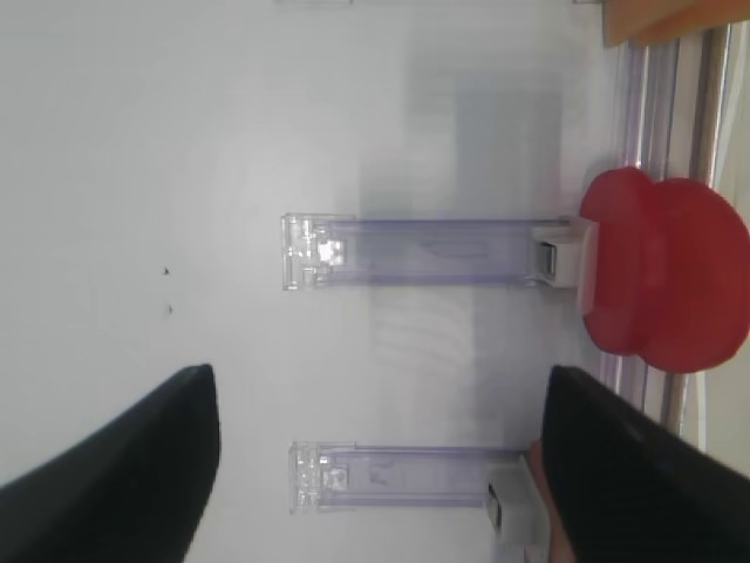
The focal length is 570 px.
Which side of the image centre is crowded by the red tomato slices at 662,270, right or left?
Right

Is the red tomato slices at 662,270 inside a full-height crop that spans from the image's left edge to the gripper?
No

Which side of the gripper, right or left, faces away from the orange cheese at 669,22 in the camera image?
Left

